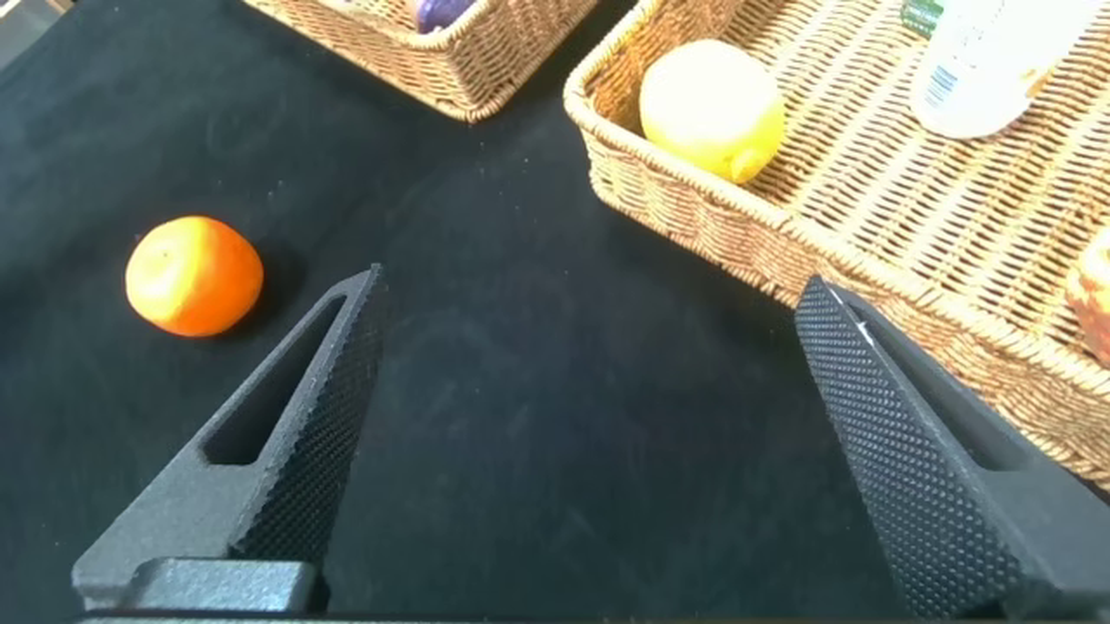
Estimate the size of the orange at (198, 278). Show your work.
Physical size ≈ 7.5 cm
Opposite edges: (137, 248), (252, 305)
Apparent size = √((252 - 137)² + (305 - 248)²) = 128 px
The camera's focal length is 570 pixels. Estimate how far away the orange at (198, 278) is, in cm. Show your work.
Depth = focal length × physical size / apparent size = 570 × 7.5 / 128 = 33.4 cm
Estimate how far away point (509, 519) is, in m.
0.266
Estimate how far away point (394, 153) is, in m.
0.389
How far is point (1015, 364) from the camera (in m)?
0.190
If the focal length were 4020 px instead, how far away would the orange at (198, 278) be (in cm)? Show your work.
Depth = focal length × physical size / apparent size = 4020 × 7.5 / 128 = 235.5 cm
